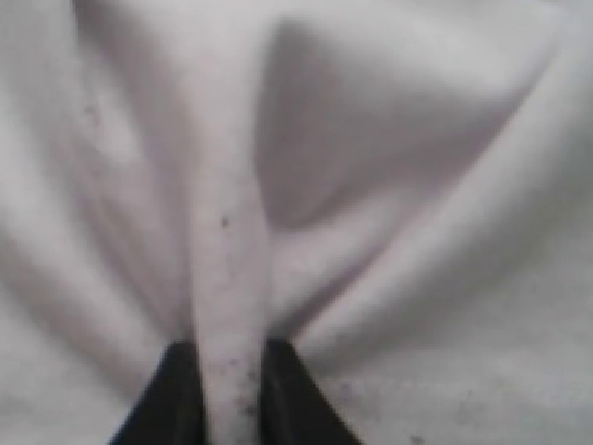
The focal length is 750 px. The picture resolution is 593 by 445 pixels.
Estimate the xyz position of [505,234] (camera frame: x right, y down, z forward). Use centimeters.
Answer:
(3.3, 0.2, 12.5)

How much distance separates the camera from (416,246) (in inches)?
4.83

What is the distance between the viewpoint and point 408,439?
127 millimetres

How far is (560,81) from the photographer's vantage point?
0.124 metres

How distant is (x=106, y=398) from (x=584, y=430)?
7.8 centimetres

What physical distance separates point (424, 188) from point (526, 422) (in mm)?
42

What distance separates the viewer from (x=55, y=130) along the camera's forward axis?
4.64 inches

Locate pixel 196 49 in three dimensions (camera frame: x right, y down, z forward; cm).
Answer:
(-1.5, -2.7, 11.4)

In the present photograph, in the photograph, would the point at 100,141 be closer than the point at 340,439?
No

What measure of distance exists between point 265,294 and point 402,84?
0.128 ft

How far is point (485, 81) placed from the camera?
0.122 meters

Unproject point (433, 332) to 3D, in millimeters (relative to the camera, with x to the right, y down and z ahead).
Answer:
(22, 18, 127)

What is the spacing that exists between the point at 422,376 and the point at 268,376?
0.036 metres

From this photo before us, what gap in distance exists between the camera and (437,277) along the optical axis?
0.405 feet

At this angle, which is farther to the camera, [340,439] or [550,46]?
[550,46]

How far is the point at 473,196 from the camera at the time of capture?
0.404ft

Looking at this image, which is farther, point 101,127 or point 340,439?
point 101,127

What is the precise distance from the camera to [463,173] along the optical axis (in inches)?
4.93

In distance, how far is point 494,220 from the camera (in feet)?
0.406

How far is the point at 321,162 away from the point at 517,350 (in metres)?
0.046

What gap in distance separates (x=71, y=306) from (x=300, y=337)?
37 mm
